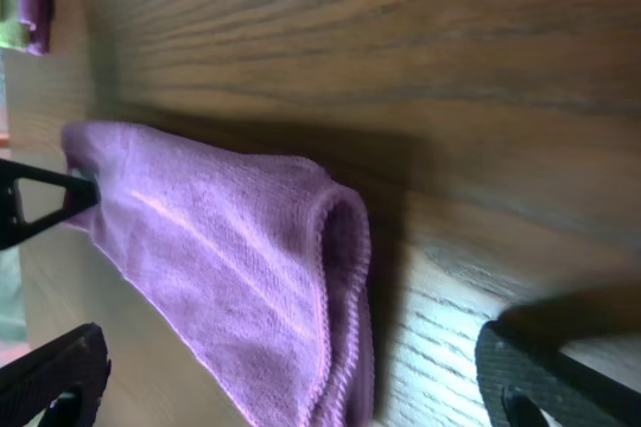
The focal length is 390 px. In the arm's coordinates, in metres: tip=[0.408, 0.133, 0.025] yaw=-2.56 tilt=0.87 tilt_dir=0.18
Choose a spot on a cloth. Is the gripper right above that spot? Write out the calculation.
Cloth: at (232, 231)
Where the gripper would land: (355, 323)
Error right in the image ≈ -0.058 m
Error up in the image ≈ 0.020 m
Image right, in the arm's axes = (cos(yaw), sin(yaw)) = (cos(-2.56), sin(-2.56)) = (-0.836, -0.549)
Image up, in the arm's axes = (-sin(yaw), cos(yaw)) = (0.549, -0.836)
Move = error right · image right + error up · image up = -0.058 · (-0.836, -0.549) + 0.020 · (0.549, -0.836) = (0.059, 0.015) m
Target = tip + move = (0.408, 0.133) + (0.059, 0.015) = (0.467, 0.148) m
Distance to move = √(0.059² + 0.015²) = 0.061 m
Lined up (within 0.02 m)? 0.061 ≥ 0.02, so no
